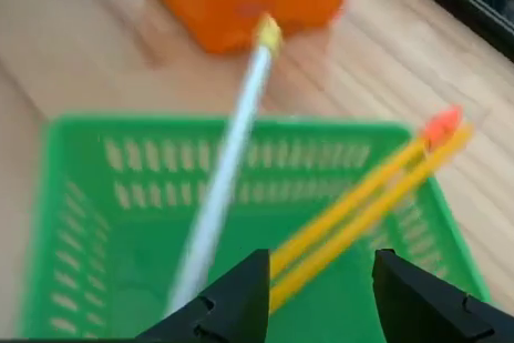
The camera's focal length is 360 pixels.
Q1. Does the green bin seen at 85,240 lie left or right of the jaws? Return JSON.
A1. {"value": "left"}

Q2. How far is it, along the gripper's heading, from the fingertips to the green bin seen at 85,240? Use m. Return JSON.
A2. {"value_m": 0.032}

